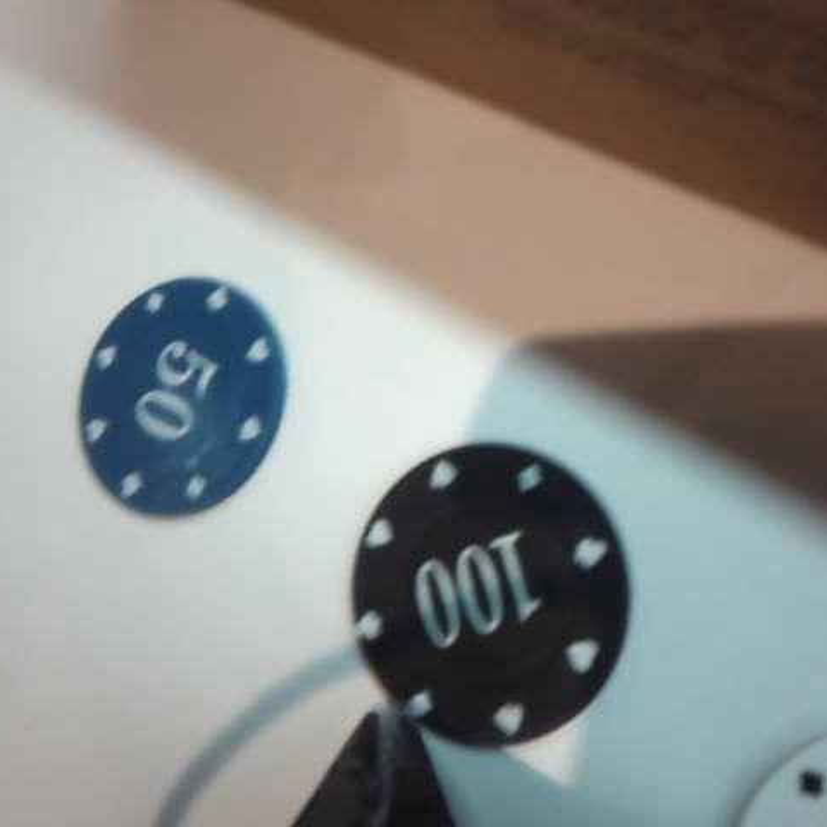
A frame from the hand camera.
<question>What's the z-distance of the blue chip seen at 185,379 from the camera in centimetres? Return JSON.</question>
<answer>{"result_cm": 12.7}</answer>
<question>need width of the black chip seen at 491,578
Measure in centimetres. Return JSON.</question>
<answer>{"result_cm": 3.8}</answer>
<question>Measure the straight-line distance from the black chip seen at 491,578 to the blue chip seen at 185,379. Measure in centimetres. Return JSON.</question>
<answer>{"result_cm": 6.0}</answer>
